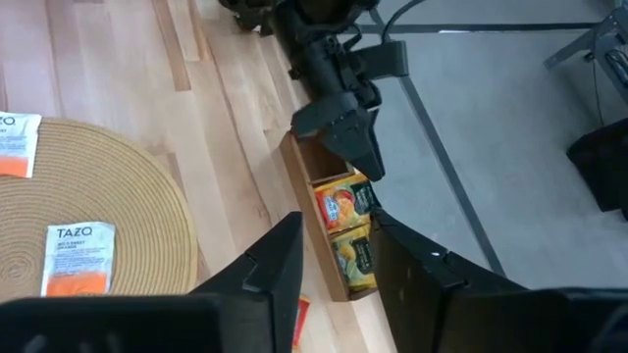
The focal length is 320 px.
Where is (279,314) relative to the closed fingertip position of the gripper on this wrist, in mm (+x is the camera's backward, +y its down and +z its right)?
(43, 11, -17)

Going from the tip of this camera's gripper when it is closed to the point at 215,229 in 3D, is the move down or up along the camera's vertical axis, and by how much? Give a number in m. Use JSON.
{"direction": "down", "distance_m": 0.056}

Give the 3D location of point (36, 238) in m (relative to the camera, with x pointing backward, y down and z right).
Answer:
(-0.351, 0.073, -0.307)

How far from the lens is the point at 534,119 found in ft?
7.09

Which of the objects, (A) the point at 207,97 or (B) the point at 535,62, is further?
(B) the point at 535,62

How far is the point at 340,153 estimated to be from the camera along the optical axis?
1.103 feet

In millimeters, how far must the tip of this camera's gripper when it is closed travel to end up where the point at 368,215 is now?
326

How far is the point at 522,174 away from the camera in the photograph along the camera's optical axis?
193.3cm

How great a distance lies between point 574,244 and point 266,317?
2409 millimetres

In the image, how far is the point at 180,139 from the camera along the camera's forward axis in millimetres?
449

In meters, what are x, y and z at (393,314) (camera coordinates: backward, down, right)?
(-0.086, 0.038, 0.022)

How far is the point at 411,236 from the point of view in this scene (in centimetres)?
8.4

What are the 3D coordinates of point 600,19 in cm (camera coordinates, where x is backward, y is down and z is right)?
(-305.5, -148.6, 277.2)

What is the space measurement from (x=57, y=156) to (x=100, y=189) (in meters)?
0.07

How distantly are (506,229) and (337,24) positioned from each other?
1816 millimetres

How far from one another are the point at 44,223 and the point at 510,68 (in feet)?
8.91

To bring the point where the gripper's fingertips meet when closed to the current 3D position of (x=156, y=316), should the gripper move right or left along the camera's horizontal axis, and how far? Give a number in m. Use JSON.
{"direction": "left", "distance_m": 0.027}

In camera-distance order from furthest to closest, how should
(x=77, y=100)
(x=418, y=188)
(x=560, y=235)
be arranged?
(x=560, y=235) > (x=418, y=188) > (x=77, y=100)

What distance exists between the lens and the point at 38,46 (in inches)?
16.90

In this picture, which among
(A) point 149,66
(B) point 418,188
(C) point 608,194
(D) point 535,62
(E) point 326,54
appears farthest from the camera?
(D) point 535,62

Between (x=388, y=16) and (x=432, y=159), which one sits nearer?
(x=432, y=159)

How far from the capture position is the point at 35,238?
0.35m

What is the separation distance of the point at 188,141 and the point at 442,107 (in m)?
1.77

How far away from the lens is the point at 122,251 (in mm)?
375

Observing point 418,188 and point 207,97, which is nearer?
point 207,97

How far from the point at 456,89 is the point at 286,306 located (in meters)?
2.21

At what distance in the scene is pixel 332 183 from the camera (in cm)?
43.9
